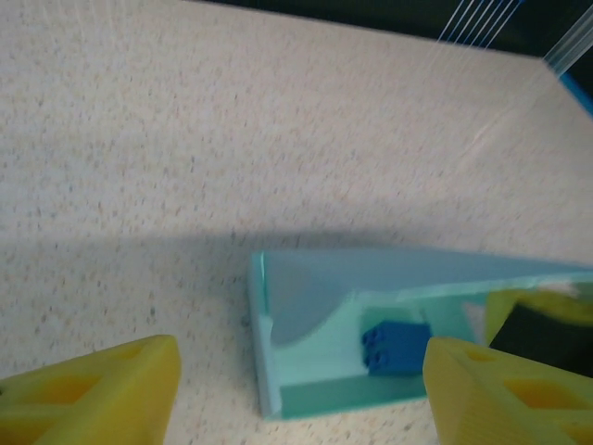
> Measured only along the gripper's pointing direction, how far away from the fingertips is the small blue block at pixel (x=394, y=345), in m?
0.124 metres
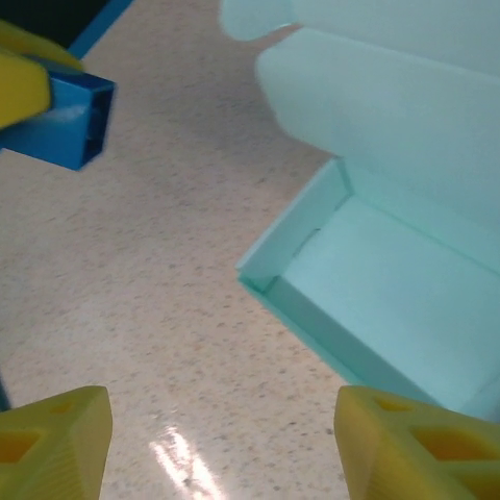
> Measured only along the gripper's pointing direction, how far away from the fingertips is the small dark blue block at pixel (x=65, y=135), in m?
0.089 metres
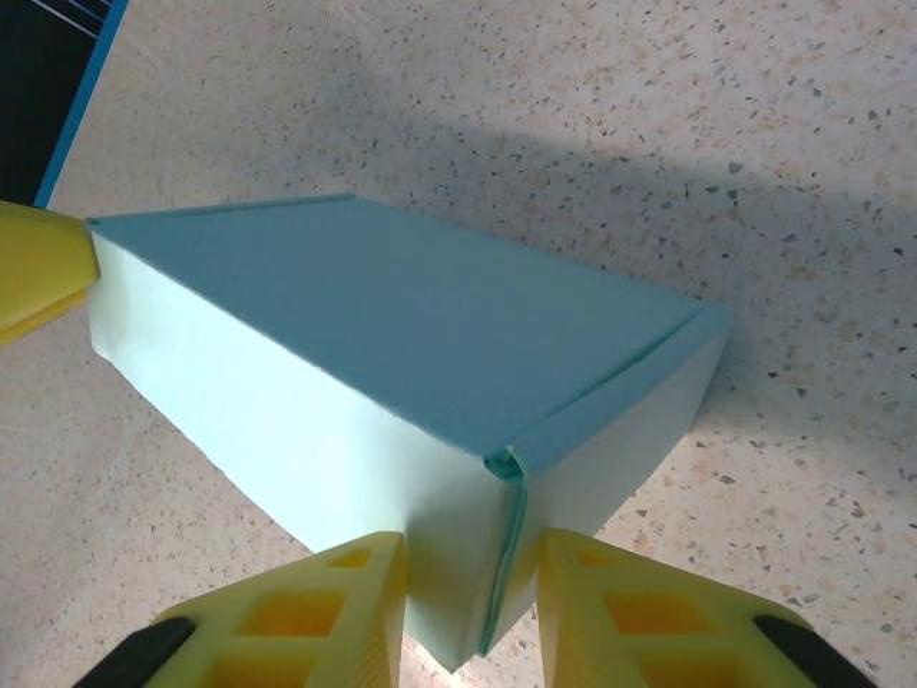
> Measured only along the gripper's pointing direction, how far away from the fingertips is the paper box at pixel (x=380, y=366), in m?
0.021 metres
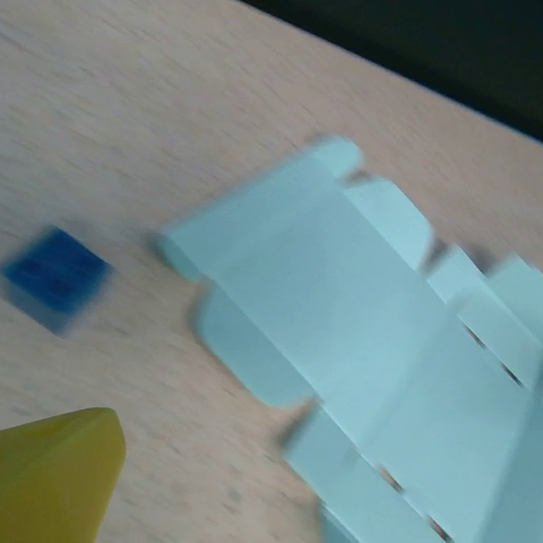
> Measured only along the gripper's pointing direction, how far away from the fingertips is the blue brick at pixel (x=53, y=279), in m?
0.102 metres
